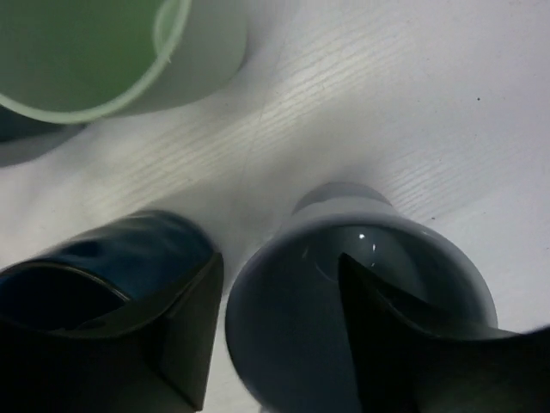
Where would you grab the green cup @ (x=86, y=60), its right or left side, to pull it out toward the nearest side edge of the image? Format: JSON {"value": "left"}
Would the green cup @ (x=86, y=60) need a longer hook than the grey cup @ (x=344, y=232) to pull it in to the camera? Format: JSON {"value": "no"}
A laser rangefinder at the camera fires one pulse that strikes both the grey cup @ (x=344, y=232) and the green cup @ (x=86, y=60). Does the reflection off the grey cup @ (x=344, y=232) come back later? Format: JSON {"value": "yes"}
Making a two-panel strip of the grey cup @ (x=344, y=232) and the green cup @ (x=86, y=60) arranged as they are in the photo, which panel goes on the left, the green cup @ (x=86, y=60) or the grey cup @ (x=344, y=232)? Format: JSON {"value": "the green cup"}
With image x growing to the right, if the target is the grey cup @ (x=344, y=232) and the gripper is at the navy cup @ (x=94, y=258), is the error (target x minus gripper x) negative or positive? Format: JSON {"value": "positive"}
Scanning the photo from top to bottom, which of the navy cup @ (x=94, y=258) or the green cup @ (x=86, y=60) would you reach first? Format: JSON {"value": "the green cup"}
